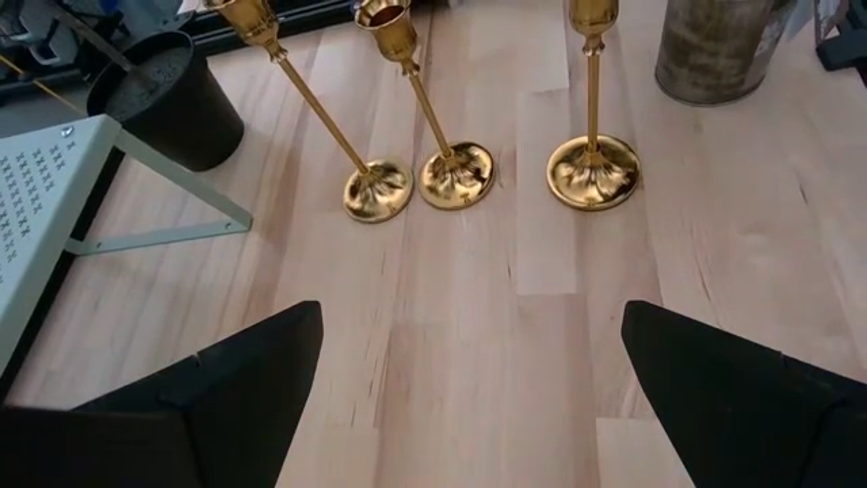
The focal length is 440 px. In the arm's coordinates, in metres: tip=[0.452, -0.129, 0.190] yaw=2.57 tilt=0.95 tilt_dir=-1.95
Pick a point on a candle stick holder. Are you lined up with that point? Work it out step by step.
Candle stick holder: at (377, 191)
Spot straight below the gripper: (538, 443)
Gap right in the image ≈ -0.109 m
Gap up in the image ≈ 0.200 m
Image right, in the arm's axes = (cos(yaw), sin(yaw)) = (cos(2.57), sin(2.57)) = (-0.841, 0.541)
Image up, in the arm's axes = (-sin(yaw), cos(yaw)) = (-0.541, -0.841)
Move = gap right × image right + gap up × image up = -0.109 × (-0.841, 0.541) + 0.200 × (-0.541, -0.841) = (-0.017, -0.227) m
Target = tip + move = (0.452, -0.129) + (-0.017, -0.227) = (0.435, -0.356) m
Length of the move = √((-0.017)² + (-0.227)²) = 0.228 m
Lined up (within 0.02 m)? 0.228 ≥ 0.02, so no
